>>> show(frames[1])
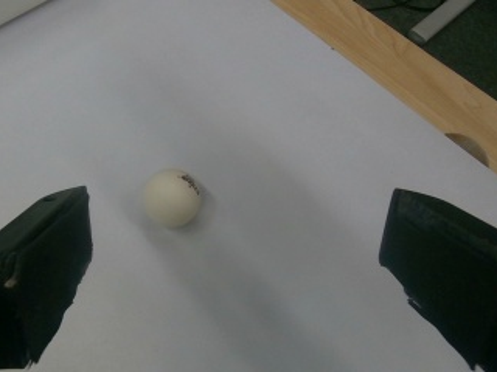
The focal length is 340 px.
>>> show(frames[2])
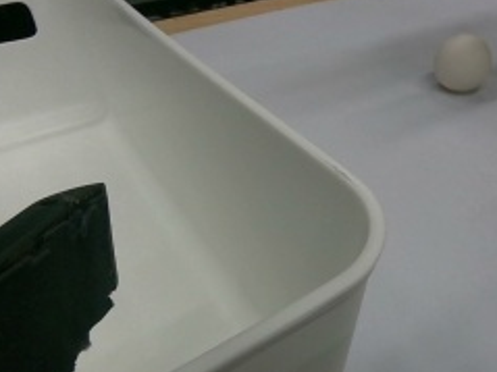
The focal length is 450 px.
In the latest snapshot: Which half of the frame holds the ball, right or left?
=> right
